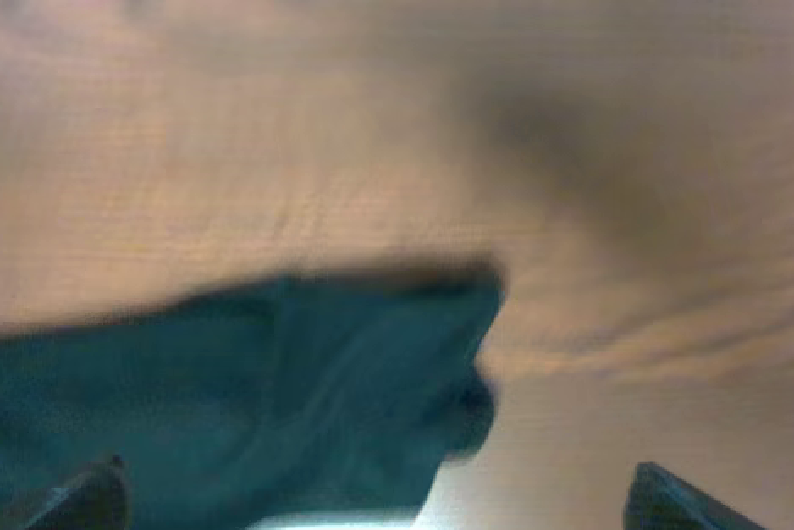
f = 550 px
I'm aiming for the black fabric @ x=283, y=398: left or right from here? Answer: Left
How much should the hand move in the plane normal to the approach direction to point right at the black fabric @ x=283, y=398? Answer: 56mm to the left and 114mm down
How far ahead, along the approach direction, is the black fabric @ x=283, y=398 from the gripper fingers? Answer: Roughly 197mm
